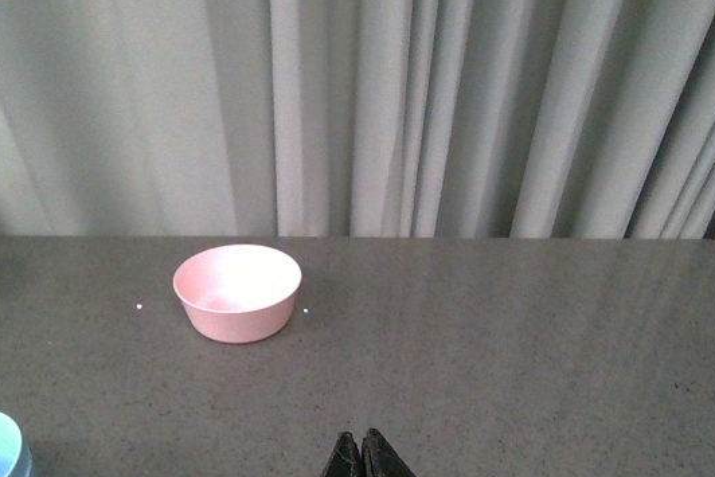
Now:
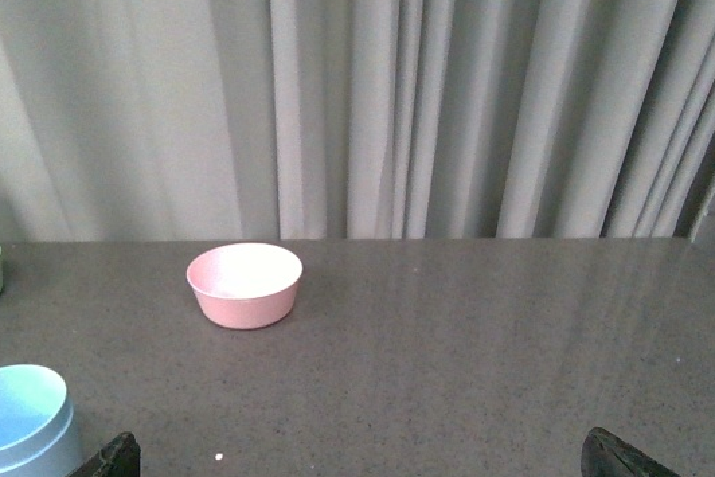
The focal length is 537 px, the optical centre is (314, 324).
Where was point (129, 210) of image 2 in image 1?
[115, 202]
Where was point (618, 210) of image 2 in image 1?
[645, 210]
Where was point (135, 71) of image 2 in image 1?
[118, 51]
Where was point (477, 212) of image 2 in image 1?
[492, 210]
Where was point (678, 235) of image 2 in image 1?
[709, 237]
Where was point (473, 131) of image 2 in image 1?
[491, 122]
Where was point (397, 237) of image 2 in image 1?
[405, 234]
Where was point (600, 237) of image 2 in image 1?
[624, 238]
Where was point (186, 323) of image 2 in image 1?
[173, 334]
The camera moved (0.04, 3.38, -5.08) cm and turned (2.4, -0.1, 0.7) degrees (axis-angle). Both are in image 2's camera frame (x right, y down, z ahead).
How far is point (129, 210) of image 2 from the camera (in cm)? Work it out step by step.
Match in image 1: (115, 202)
Lens distortion: small
Without the rotation = (115, 202) rotated by (-2.4, 0.1, -0.7) degrees = (116, 228)
Disparity in y = 228 - 210 = 18 px
Pixels from centre = 228 - 324 = -96 px
Depth = (focal length · move down - pixels from centre · move ahead) / disparity = (537 · 3.38 - (-96) · (-5.08)) / 18 = (1815.06 - 487.68) / 18 = 1327.38 / 18 = 73.7 cm
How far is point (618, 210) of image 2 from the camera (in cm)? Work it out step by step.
Match in image 1: (645, 210)
Lens distortion: small
Without the rotation = (645, 210) rotated by (-2.4, 0.1, -0.7) degrees = (642, 229)
Disparity in x = 642 - 618 = 24 px
Pixels from centre = 642 - 314 = 328 px
Depth = (focal length · move right - pixels from centre · move ahead) / disparity = (537 · 0.04 - 328 · (-5.08)) / 24 = (21.48 - (-1666.24)) / 24 = 1687.72 / 24 = 70.3 cm
